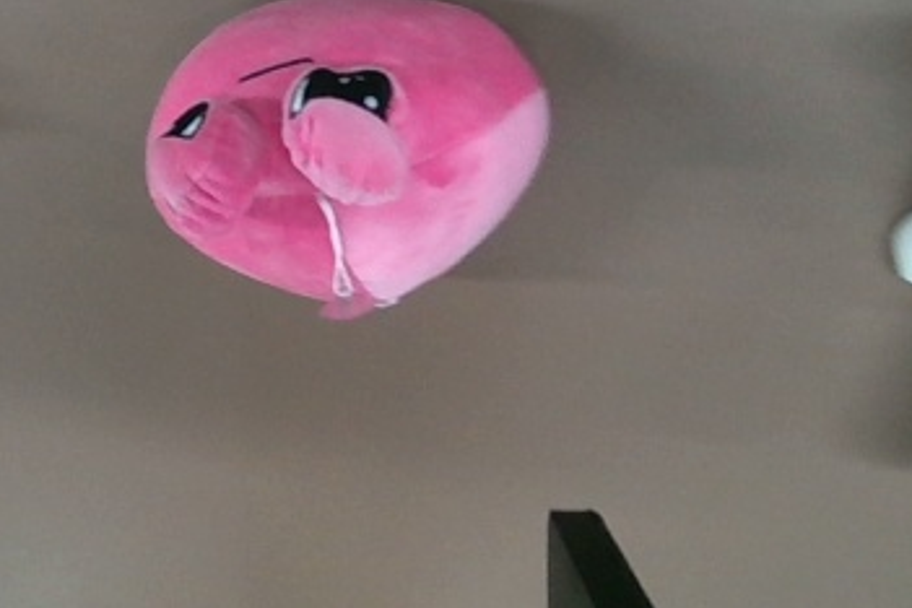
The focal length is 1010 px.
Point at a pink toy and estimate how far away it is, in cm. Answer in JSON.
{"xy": [344, 136], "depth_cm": 35.9}
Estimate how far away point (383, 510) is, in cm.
62.0
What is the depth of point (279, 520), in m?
0.642
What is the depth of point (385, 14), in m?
0.443
